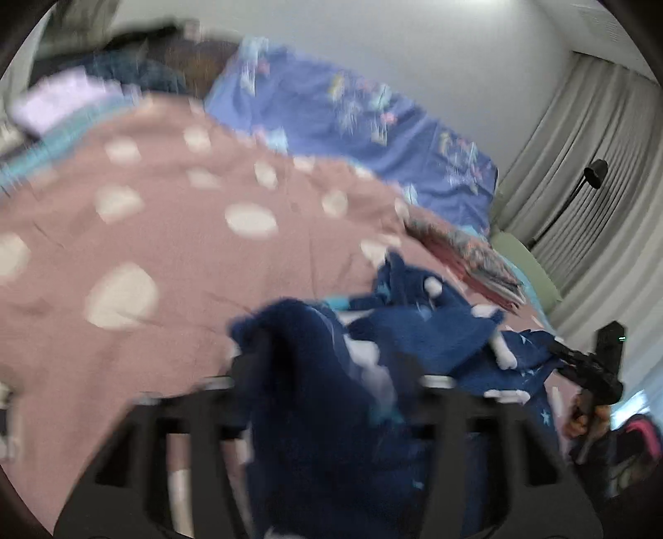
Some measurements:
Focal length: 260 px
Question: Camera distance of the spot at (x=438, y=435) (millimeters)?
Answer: 52 millimeters from the camera.

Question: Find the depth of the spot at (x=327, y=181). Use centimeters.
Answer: Estimated at 68.1 centimeters.

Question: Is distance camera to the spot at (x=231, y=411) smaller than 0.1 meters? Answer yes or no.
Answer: Yes

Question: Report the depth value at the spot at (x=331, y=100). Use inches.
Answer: Around 34.7 inches.

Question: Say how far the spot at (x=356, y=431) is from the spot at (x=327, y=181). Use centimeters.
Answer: roughly 67.5 centimeters

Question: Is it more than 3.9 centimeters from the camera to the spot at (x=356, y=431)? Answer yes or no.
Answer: Yes

